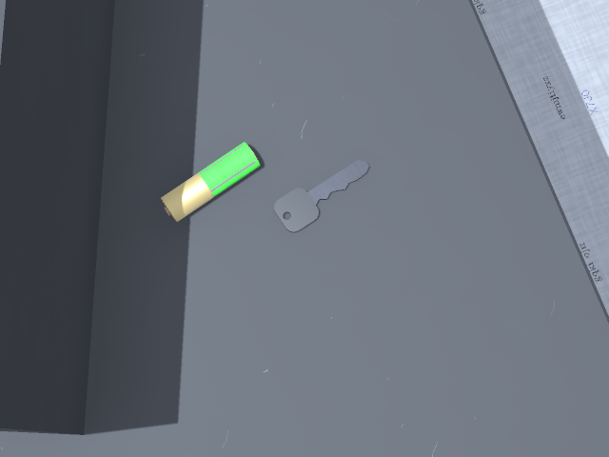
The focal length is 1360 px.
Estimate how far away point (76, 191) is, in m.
0.61
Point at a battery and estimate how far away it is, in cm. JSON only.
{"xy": [210, 182], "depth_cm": 66.2}
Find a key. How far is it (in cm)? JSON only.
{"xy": [308, 201], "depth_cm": 67.2}
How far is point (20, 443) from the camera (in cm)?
65.7
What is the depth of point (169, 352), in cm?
66.3
